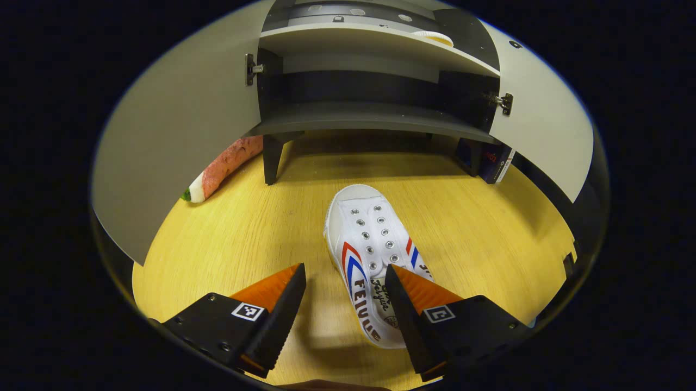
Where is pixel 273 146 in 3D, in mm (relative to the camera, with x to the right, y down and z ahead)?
(-121, -96, 255)

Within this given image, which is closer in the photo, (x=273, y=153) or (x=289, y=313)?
(x=289, y=313)

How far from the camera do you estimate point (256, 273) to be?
0.545 ft

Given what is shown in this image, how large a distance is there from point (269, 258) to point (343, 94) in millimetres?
465

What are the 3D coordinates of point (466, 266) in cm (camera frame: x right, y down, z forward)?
(15.8, 10.3, 17.3)

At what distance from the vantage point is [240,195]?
27.0cm

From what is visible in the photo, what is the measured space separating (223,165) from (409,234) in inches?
13.87

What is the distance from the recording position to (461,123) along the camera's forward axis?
30.3 cm

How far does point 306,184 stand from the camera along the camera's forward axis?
296mm

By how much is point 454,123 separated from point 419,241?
0.280 m

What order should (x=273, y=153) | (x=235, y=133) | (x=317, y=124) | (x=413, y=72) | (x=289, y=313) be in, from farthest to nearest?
(x=413, y=72) > (x=273, y=153) > (x=317, y=124) > (x=235, y=133) > (x=289, y=313)

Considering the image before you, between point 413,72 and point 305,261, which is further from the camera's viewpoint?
point 413,72

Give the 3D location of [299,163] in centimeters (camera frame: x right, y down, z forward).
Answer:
(-10.0, -8.3, 35.1)

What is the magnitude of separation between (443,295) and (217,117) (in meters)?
0.246

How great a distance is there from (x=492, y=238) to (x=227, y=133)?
1.300 ft

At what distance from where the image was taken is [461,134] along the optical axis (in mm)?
239

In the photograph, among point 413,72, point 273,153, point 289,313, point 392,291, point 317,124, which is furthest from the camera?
point 413,72

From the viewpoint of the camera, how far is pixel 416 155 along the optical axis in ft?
1.293

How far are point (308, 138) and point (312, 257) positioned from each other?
38.1cm

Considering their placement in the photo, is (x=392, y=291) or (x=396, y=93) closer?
(x=392, y=291)

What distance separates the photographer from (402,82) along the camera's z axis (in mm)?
367

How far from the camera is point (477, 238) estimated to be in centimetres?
20.6

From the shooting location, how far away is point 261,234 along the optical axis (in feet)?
0.697
